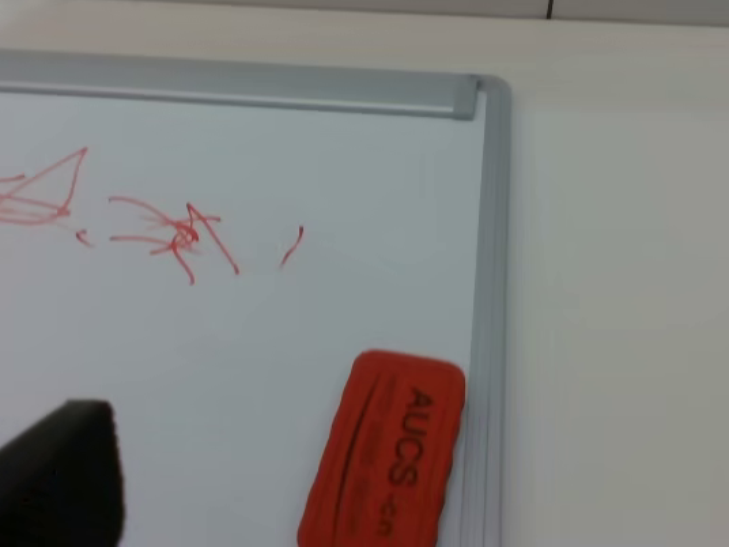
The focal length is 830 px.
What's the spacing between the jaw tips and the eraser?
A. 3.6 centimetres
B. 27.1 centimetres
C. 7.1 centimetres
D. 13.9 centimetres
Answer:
B. 27.1 centimetres
